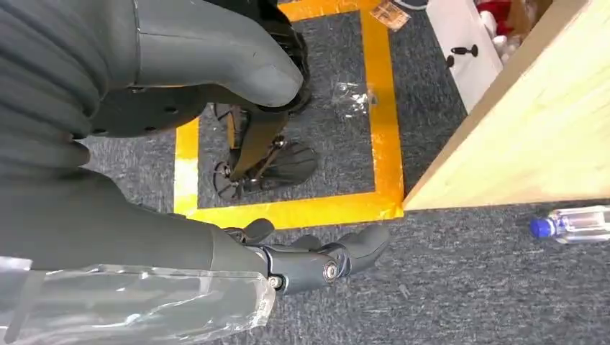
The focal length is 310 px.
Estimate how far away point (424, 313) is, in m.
0.605
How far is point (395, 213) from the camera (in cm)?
66.0
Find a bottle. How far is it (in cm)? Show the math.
Pixel: (572, 226)
Edges: (568, 208), (572, 243)
Size in pixels = √((572 - 568)² + (243 - 208)²) = 35 px
Physical size ≈ 6.4 cm
Distance = focal length · physical size / size in pixels = 310 · 6.4 / 35 = 56.7 cm
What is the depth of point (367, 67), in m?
0.747
